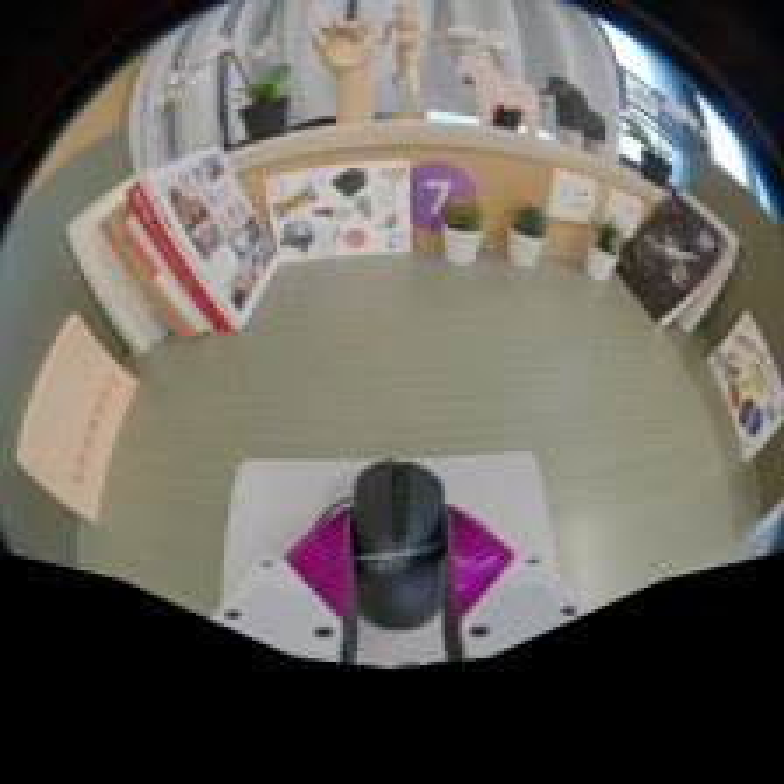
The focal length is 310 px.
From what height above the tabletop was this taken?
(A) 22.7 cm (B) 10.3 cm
(A) 22.7 cm
